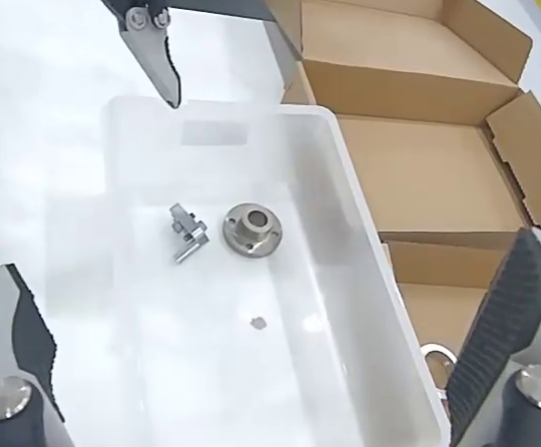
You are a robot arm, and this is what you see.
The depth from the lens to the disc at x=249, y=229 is 42 centimetres.
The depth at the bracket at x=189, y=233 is 41 centimetres.
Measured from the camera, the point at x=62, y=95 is 45 centimetres away.
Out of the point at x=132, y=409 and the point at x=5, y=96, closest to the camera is the point at x=132, y=409.
